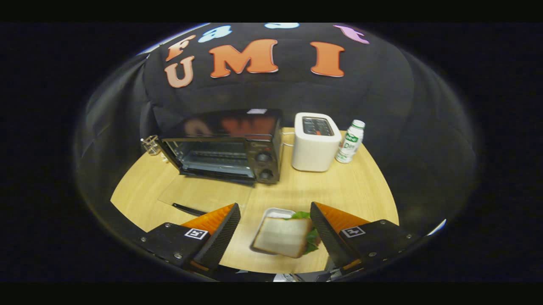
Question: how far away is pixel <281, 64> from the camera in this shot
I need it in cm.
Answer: Close to 39.3 centimeters.

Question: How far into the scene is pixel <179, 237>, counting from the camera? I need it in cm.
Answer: It's roughly 6.8 centimeters from the lens.

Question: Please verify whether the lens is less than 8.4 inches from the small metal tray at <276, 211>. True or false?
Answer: false

